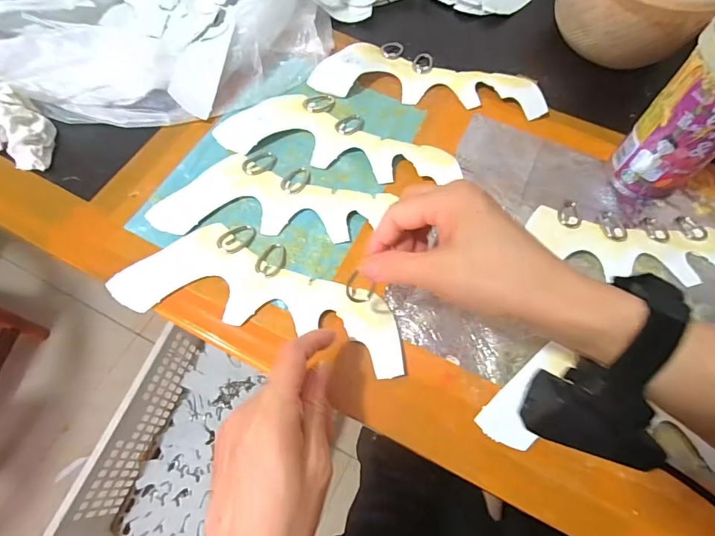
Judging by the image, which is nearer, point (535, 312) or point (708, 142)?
point (535, 312)

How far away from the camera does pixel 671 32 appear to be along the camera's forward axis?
38.9 cm

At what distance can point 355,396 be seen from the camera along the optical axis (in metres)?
0.32

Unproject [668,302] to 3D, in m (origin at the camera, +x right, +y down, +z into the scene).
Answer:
(0.159, 0.018, 0.223)

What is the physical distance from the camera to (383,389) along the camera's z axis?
1.042ft

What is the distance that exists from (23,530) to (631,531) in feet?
3.79

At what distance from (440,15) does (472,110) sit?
5.90 inches

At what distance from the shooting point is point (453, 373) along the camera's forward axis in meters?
0.32

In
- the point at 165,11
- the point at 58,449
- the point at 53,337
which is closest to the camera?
the point at 165,11

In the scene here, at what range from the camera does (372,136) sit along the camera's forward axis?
0.41 meters

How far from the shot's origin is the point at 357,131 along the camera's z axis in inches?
16.22

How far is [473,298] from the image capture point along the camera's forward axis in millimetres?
241

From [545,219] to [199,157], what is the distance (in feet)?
1.02

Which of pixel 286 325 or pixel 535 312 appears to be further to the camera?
pixel 286 325

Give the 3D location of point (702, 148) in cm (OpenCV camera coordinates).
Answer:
(26.4, -9.1, 33.3)

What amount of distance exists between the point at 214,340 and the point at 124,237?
11.9cm

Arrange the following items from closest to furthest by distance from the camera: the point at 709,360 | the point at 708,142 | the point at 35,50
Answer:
the point at 709,360
the point at 708,142
the point at 35,50

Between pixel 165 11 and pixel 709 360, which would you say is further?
pixel 165 11

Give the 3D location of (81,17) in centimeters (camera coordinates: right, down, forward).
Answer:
(-27.8, -25.2, 43.7)

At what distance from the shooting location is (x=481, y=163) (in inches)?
15.91

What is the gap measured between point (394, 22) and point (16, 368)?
43.73 inches

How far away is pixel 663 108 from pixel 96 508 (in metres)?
1.02

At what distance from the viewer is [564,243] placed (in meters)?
0.36
